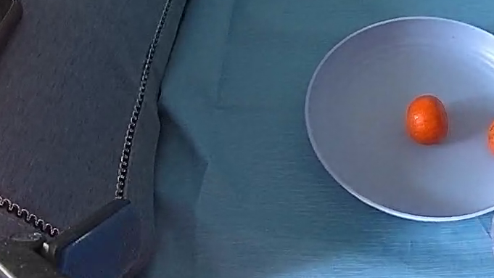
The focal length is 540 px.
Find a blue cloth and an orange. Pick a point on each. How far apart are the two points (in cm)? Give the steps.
Blue cloth: pixel (261, 240), depth ≈ 37.1 cm
Orange: pixel (426, 118), depth ≈ 40.0 cm
Difference in the image plane ≈ 14.9 cm
Depth difference = 40.0 - 37.1 = 2.9 cm
Total distance = √(difference in the image plane² + depth difference²) = √(14.9² + 2.9²) = 15.2 cm
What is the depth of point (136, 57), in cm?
42.0
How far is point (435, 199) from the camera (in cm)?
38.1
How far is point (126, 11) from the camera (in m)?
0.418
